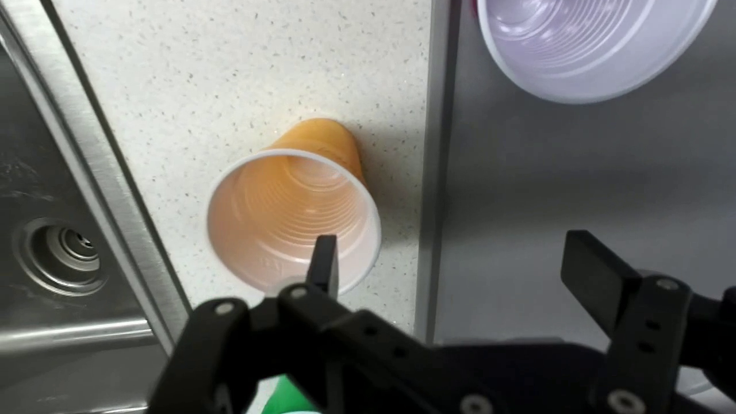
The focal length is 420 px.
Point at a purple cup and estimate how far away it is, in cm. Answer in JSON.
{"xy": [592, 52], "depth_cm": 21.2}
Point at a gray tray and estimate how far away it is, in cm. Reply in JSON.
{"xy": [517, 184], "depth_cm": 32.7}
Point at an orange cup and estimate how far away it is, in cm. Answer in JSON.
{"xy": [287, 207], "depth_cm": 29.6}
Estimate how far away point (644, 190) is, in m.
0.326
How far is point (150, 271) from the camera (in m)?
0.373
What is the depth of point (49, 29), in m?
0.286
